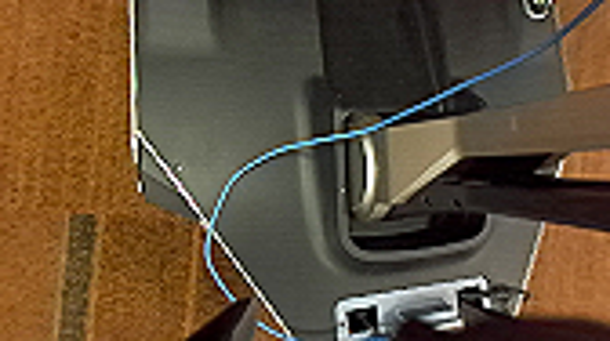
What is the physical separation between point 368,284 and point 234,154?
0.23 meters

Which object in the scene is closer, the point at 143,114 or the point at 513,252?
the point at 143,114

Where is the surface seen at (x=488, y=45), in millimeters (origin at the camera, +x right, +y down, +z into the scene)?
(278, -191, 499)

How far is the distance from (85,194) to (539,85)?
80.6 cm

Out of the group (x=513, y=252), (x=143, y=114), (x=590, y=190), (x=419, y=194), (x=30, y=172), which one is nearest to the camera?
(x=590, y=190)

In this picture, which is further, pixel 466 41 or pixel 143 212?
pixel 143 212

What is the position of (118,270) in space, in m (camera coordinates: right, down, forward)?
(-0.361, 0.193, 0.637)

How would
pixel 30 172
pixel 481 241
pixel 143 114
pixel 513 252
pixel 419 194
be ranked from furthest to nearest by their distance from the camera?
1. pixel 30 172
2. pixel 513 252
3. pixel 481 241
4. pixel 143 114
5. pixel 419 194

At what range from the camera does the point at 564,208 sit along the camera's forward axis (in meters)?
0.19

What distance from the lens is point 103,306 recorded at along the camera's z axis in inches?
24.90

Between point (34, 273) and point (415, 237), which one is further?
point (34, 273)

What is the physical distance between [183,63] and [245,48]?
0.07 meters

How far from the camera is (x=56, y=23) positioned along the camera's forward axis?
2.003 ft

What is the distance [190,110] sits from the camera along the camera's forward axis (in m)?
0.38

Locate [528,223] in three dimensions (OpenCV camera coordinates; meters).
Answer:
(0.325, 0.076, 0.479)

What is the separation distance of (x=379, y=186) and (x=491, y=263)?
0.26 meters

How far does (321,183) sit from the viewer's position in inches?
15.24

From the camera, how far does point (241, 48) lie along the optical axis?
15.78 inches

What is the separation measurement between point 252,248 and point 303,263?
2.45 inches

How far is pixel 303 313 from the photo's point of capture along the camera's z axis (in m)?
0.39

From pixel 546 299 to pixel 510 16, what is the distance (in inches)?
30.54

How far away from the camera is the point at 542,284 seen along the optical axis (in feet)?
2.91

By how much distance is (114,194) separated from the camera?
0.63m
